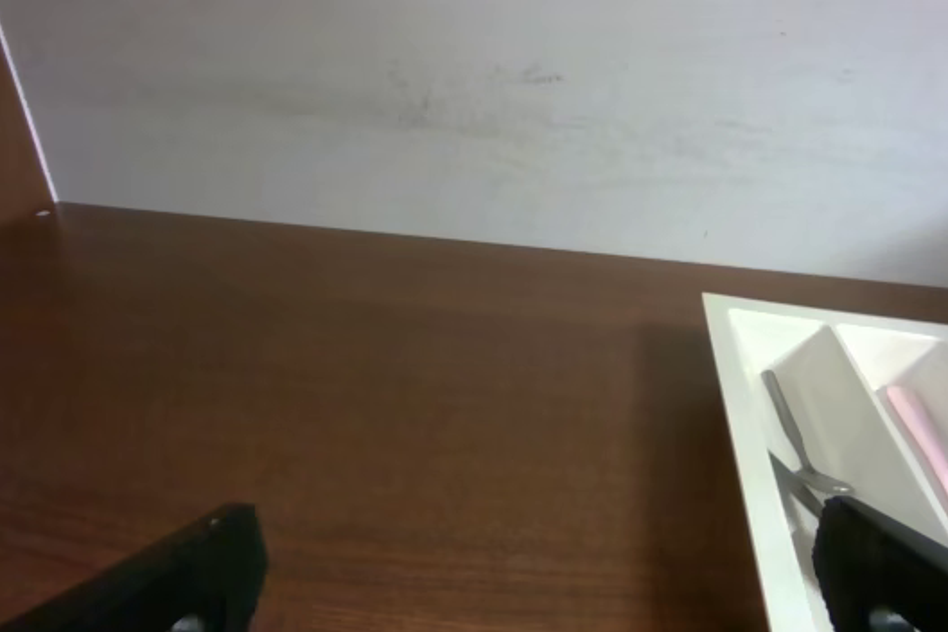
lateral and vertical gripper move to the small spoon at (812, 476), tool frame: right 16.1cm, down 16.4cm
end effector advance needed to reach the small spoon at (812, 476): 20.3cm
